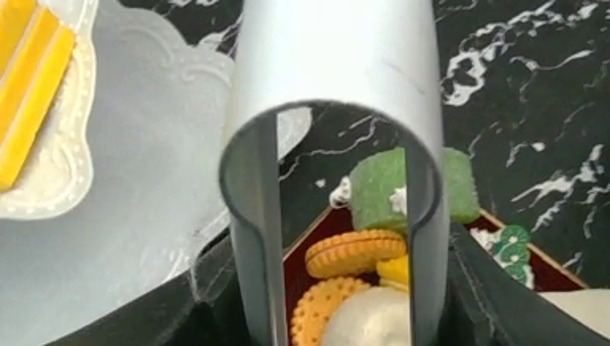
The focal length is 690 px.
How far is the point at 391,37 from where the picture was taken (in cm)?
9.3

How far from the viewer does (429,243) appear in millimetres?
98

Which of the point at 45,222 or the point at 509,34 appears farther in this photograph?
the point at 509,34

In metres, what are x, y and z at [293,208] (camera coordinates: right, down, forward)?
(-0.005, 0.019, 0.380)

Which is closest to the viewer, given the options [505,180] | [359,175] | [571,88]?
[359,175]

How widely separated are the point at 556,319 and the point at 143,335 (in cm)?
5.2

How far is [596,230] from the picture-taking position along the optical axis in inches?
14.04

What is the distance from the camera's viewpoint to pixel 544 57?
412 mm

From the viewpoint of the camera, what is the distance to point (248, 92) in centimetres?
9.0

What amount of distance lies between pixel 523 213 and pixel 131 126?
229 mm

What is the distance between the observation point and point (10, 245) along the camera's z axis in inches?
15.09

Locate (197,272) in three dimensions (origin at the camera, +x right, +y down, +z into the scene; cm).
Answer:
(-1.7, 1.6, 11.3)

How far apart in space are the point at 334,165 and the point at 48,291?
6.35 inches

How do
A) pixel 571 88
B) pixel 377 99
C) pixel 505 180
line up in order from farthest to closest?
pixel 571 88 → pixel 505 180 → pixel 377 99

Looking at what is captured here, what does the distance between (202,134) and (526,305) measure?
0.330m

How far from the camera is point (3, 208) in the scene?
23.5cm

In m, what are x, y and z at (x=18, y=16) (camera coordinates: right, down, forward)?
(-0.096, -0.053, 0.243)

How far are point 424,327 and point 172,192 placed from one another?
0.294 metres

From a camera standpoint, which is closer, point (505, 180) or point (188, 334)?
point (188, 334)

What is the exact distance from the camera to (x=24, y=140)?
0.243 metres

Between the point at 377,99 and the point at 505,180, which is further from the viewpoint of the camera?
the point at 505,180

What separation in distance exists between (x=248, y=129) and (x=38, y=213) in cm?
16.2

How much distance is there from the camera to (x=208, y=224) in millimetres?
367
